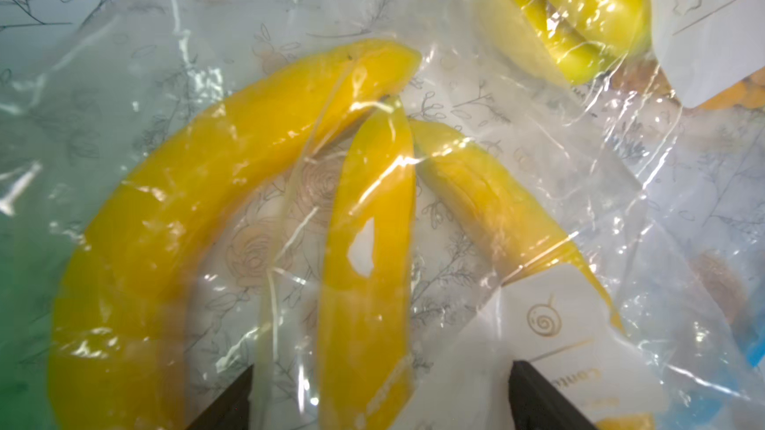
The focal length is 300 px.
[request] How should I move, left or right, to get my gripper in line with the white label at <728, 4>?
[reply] The answer is right.
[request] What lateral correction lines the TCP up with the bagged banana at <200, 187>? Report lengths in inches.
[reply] Should be 2.7 inches left.
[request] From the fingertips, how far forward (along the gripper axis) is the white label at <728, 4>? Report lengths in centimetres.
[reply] I'd say 7.4 centimetres.
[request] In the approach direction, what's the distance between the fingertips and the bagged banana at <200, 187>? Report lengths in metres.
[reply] Around 0.039 metres to go.
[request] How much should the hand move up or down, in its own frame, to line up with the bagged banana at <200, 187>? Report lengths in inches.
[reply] Move 1.8 inches up.
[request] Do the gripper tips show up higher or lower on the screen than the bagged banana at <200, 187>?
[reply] In the photo, the gripper tips appear lower than the bagged banana at <200, 187>.
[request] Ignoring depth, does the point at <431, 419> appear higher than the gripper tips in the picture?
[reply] No.
